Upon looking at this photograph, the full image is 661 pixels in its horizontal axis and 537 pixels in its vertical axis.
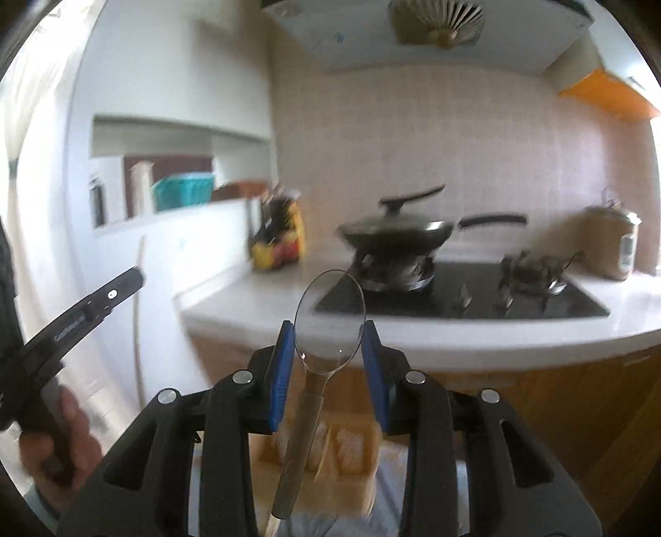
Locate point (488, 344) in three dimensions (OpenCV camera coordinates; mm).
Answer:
(266, 126, 353)

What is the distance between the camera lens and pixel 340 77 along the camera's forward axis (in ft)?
2.624

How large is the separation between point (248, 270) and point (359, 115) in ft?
2.317

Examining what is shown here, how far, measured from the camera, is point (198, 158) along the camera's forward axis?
995mm

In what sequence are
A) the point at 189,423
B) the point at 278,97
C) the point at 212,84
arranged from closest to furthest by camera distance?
the point at 189,423 < the point at 212,84 < the point at 278,97

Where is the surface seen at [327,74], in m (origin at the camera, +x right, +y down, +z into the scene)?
(-0.007, -0.785, 0.810)

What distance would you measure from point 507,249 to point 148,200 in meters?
1.270

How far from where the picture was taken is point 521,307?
0.434m

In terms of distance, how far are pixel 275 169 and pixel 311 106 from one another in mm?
310

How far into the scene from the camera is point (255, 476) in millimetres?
175

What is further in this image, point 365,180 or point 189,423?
point 365,180

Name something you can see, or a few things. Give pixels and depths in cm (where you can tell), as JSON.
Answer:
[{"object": "clear plastic spoon", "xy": [329, 322]}, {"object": "white countertop", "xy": [265, 298], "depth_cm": 63.5}, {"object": "black hob", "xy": [463, 298], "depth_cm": 47.3}, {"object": "lidded wok", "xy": [397, 231], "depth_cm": 53.1}]

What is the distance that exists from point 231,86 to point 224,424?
96.5 centimetres

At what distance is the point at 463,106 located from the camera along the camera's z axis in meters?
0.694

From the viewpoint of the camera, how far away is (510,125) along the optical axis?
25.54 inches

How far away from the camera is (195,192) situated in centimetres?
70.1

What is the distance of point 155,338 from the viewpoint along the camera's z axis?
0.496 meters

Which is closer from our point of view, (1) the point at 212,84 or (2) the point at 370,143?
(1) the point at 212,84
